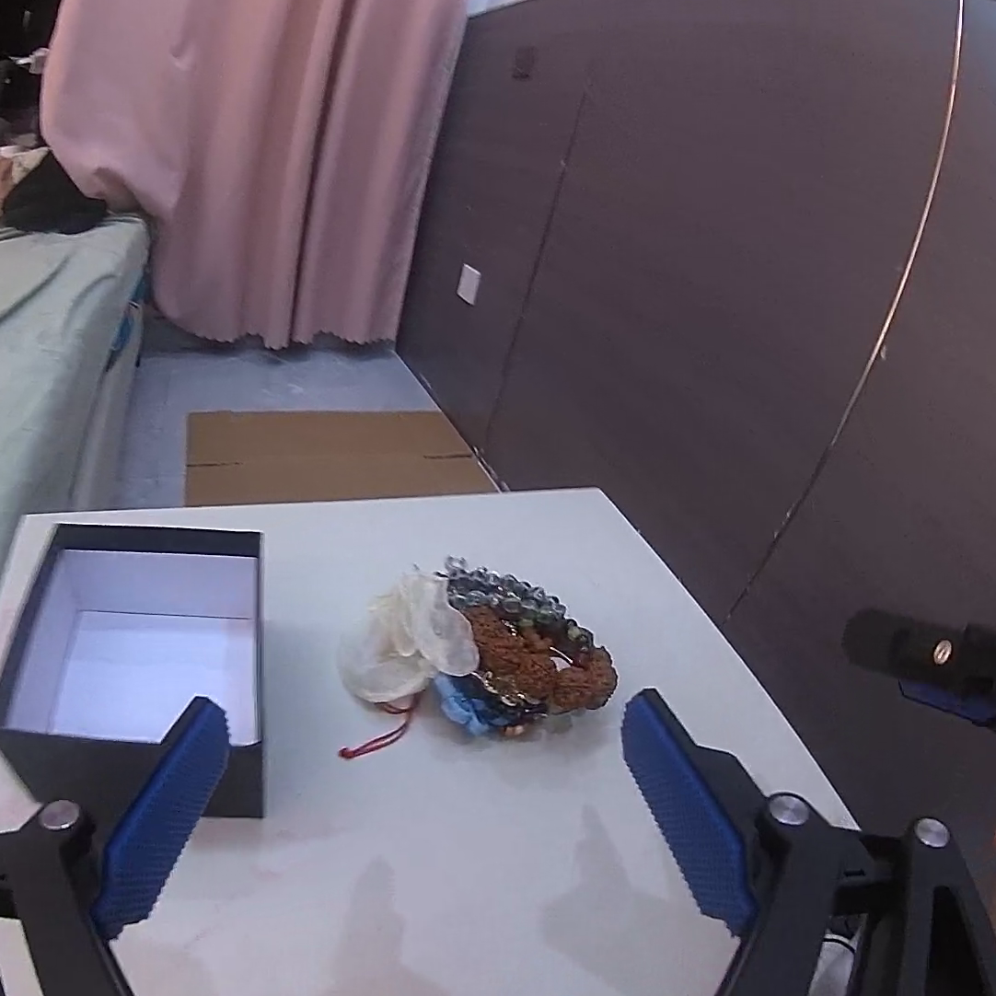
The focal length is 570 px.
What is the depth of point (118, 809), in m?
0.068
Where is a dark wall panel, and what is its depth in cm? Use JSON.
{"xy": [750, 280], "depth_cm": 61.7}
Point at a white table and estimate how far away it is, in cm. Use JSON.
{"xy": [428, 878], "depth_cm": 19.9}
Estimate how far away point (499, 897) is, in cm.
19.6
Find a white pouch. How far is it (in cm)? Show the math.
Position in the image: (405, 648)
Endpoints: (339, 662), (461, 614)
Apparent size = √((461 - 339)² + (662 - 614)²) = 131 px
True size ≈ 6.6 cm
Depth = focal length · true size / apparent size = 570 · 6.6 / 131 = 28.7 cm
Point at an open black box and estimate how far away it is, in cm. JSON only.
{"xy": [133, 666], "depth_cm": 24.3}
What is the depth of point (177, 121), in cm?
104.0
